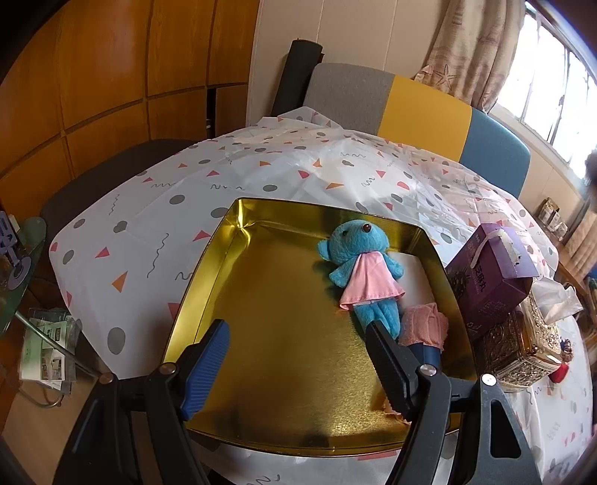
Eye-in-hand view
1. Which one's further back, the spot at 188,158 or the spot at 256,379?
the spot at 188,158
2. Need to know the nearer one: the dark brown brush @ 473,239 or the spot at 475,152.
I'd need a view that shows the dark brown brush, and this one doesn't.
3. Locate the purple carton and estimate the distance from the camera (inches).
492,275, 7.0 in
